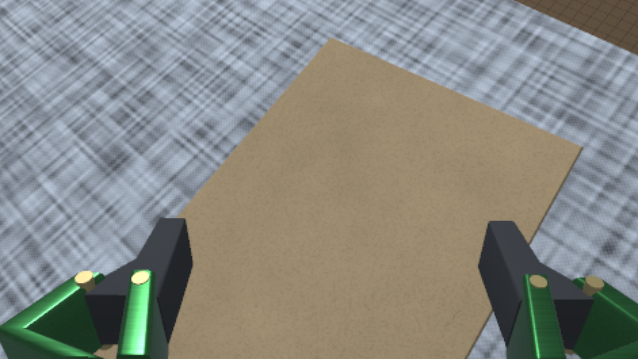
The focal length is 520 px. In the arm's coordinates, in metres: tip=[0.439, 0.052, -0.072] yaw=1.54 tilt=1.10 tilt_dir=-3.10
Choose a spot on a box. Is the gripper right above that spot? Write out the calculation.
Box: pixel (348, 230)
Where the gripper would land if lowered vertically: (344, 268)
Gap right in the image ≈ 0.002 m
Gap up in the image ≈ 0.015 m
Image right, in the arm's axes = (cos(yaw), sin(yaw)) = (cos(1.54), sin(1.54)) = (0.031, 1.000)
Image up, in the arm's axes = (-sin(yaw), cos(yaw)) = (-1.000, 0.031)
Move = gap right × image right + gap up × image up = 0.002 × (0.031, 1.000) + 0.015 × (-1.000, 0.031) = (-0.015, 0.002) m
Target = tip + move = (0.439, 0.052) + (-0.015, 0.002) = (0.424, 0.054) m
Distance to move = √((-0.015)² + 0.002²) = 0.015 m
Lined up (within 0.02 m)? 0.015 < 0.02, so yes
